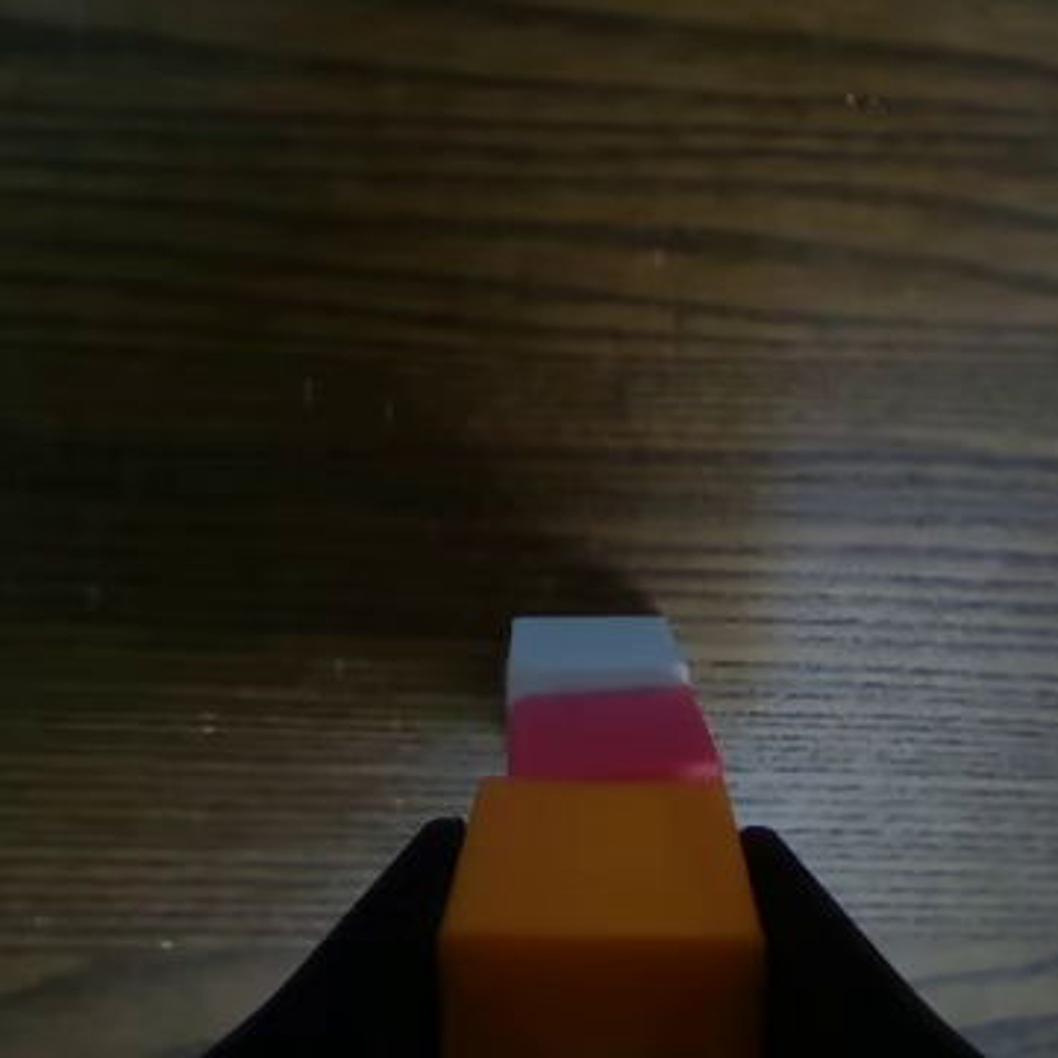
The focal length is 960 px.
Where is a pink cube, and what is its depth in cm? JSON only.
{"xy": [598, 736], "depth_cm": 11.9}
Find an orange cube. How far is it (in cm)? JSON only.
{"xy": [598, 936], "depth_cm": 7.5}
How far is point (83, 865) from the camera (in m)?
0.163
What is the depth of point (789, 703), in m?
0.165
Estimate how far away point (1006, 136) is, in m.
0.151
